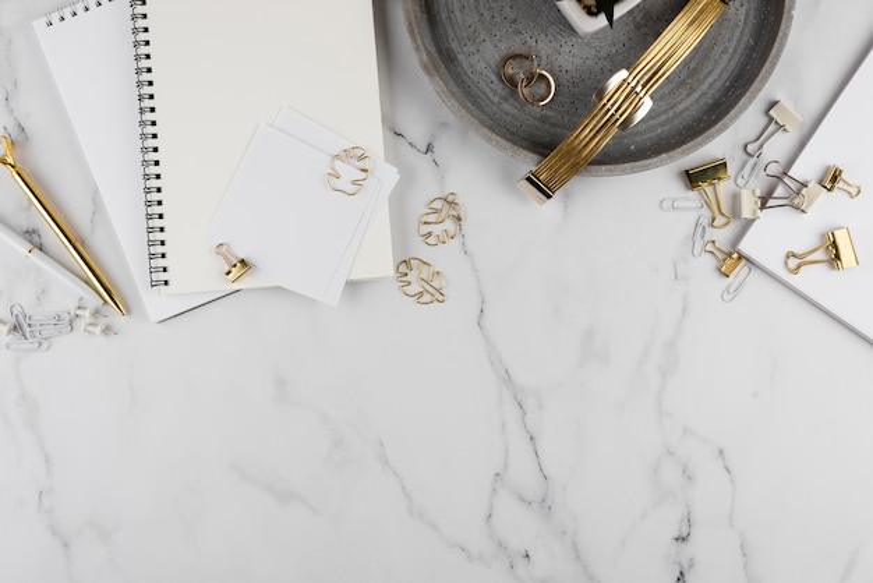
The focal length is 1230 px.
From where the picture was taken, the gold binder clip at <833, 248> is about 79.6 cm away.
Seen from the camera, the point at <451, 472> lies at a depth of 82.1 cm.
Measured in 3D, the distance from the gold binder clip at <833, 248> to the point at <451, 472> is 28.9 cm.
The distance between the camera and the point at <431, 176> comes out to 80.6 cm.
